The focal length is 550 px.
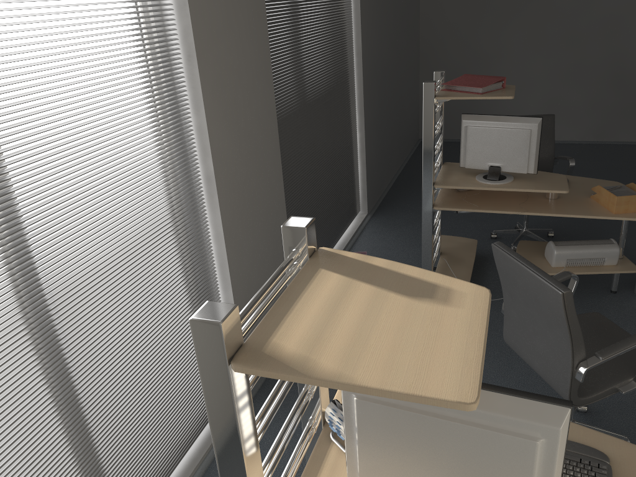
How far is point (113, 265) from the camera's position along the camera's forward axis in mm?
2116

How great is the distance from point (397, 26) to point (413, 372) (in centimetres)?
591

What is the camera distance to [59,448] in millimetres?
1919

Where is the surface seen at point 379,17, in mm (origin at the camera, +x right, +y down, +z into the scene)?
(614, -2193, 5471)

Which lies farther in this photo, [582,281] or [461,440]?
[582,281]

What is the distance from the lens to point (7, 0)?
1610mm

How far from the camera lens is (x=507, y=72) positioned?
7.48m

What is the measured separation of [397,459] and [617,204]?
2.77 meters

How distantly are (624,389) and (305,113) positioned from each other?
2.62 m

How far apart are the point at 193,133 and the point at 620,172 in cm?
550

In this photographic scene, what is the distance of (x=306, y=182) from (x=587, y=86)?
16.6 feet

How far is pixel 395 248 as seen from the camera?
16.1ft

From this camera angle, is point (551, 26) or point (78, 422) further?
point (551, 26)

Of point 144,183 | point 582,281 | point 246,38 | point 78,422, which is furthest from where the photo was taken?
point 582,281

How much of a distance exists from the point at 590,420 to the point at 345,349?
2345mm

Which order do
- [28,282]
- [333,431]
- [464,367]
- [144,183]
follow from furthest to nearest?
[144,183]
[28,282]
[333,431]
[464,367]

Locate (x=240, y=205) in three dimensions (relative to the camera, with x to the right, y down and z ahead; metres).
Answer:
(-0.42, -0.18, 2.94)

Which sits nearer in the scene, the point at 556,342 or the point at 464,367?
the point at 464,367

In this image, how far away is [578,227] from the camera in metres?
5.04

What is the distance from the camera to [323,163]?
173 inches

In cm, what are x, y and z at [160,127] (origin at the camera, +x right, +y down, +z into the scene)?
(-67, -48, 235)

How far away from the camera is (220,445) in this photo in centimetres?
119

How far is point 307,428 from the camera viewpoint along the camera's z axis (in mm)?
1686
